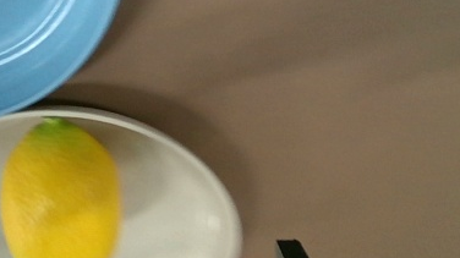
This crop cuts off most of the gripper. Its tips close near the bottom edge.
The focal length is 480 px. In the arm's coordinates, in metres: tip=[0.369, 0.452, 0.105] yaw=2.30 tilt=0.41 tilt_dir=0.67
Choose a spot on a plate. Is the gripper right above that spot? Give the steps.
Plate: at (179, 257)
Going straight down, the gripper lands at: (151, 87)
Gap right in the image ≈ 0.015 m
Gap up in the image ≈ -0.124 m
Image right, in the arm's axes = (cos(yaw), sin(yaw)) = (cos(2.30), sin(2.30)) = (-0.666, 0.746)
Image up, in the arm's axes = (-sin(yaw), cos(yaw)) = (-0.746, -0.666)
Move = gap right × image right + gap up × image up = 0.015 × (-0.666, 0.746) + (-0.124) × (-0.746, -0.666) = (0.083, 0.094) m
New position = tip + move = (0.369, 0.452) + (0.083, 0.094) = (0.452, 0.546) m
Distance to move = √(0.083² + 0.094²) = 0.125 m
Lined up (within 0.02 m)? 0.125 ≥ 0.02, so no
